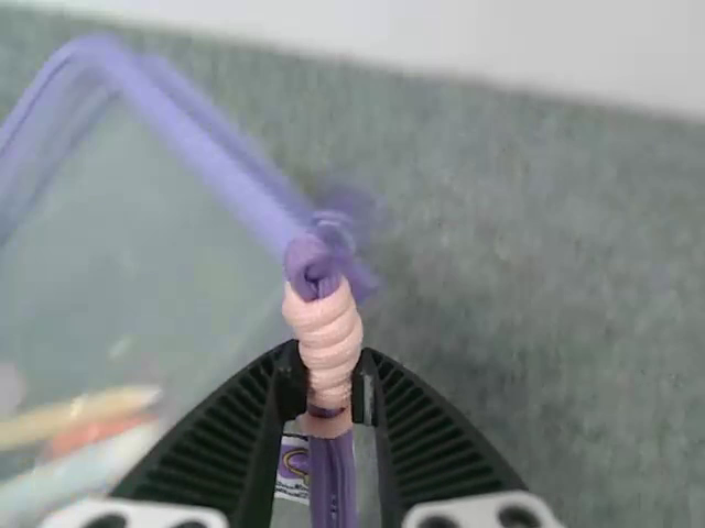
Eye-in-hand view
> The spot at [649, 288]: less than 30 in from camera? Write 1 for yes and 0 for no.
1
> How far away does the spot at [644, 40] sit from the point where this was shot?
About 14.1 in
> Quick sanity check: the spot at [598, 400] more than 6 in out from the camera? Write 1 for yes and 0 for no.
1
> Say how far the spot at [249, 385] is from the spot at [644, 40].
About 15.3 in
